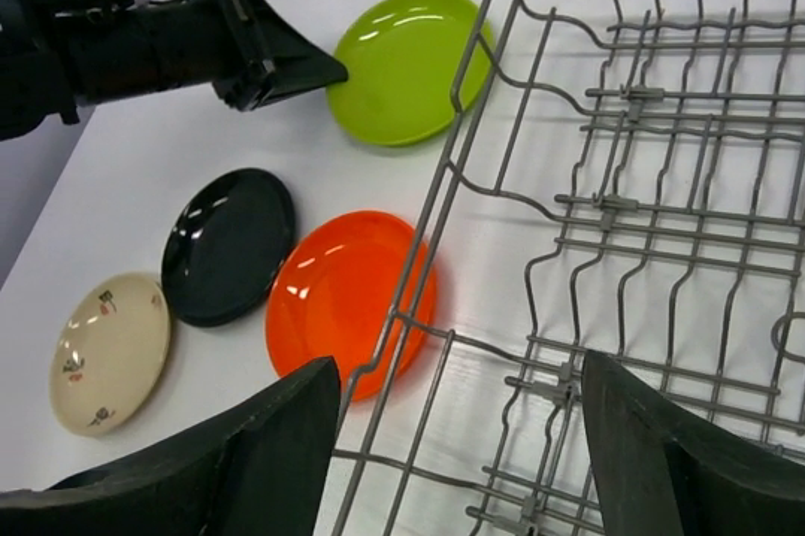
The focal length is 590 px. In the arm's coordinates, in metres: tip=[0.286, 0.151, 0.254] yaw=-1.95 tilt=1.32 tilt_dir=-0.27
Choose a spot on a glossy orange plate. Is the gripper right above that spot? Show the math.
Glossy orange plate: pixel (333, 291)
Where the gripper would land: (630, 469)
Error right in the picture: about -0.213 m
Error up in the picture: about 0.145 m
Picture right, in the arm's axes = (cos(yaw), sin(yaw)) = (cos(-1.95), sin(-1.95)) = (-0.370, -0.929)
Picture up, in the arm's axes = (-sin(yaw), cos(yaw)) = (0.929, -0.370)
Move = error right * picture right + error up * picture up = -0.213 * (-0.370, -0.929) + 0.145 * (0.929, -0.370) = (0.214, 0.144) m
Goal = tip + move = (0.286, 0.151) + (0.214, 0.144) = (0.500, 0.295) m
Distance to move = sqrt(0.214^2 + 0.144^2) = 0.258 m
Lined up (within 0.02 m)? 0.258 >= 0.02, so no
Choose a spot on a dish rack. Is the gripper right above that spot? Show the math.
Dish rack: pixel (695, 181)
Where the gripper would land: (630, 469)
Error right in the picture: about 0.062 m
Error up in the picture: about 0.170 m
Picture right, in the arm's axes = (cos(yaw), sin(yaw)) = (cos(-1.95), sin(-1.95)) = (-0.370, -0.929)
Picture up, in the arm's axes = (-sin(yaw), cos(yaw)) = (0.929, -0.370)
Move = error right * picture right + error up * picture up = 0.062 * (-0.370, -0.929) + 0.170 * (0.929, -0.370) = (0.135, -0.120) m
Goal = tip + move = (0.286, 0.151) + (0.135, -0.120) = (0.421, 0.031) m
Distance to move = sqrt(0.135^2 + (-0.120)^2) = 0.181 m
Lined up (within 0.02 m)? 0.181 >= 0.02, so no
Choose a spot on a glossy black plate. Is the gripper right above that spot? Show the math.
Glossy black plate: pixel (230, 241)
Where the gripper would land: (630, 469)
Error right in the picture: about -0.327 m
Error up in the picture: about 0.214 m
Picture right, in the arm's axes = (cos(yaw), sin(yaw)) = (cos(-1.95), sin(-1.95)) = (-0.370, -0.929)
Picture up, in the arm's axes = (-sin(yaw), cos(yaw)) = (0.929, -0.370)
Move = error right * picture right + error up * picture up = -0.327 * (-0.370, -0.929) + 0.214 * (0.929, -0.370) = (0.320, 0.225) m
Goal = tip + move = (0.286, 0.151) + (0.320, 0.225) = (0.606, 0.376) m
Distance to move = sqrt(0.320^2 + 0.225^2) = 0.391 m
Lined up (within 0.02 m)? 0.391 >= 0.02, so no
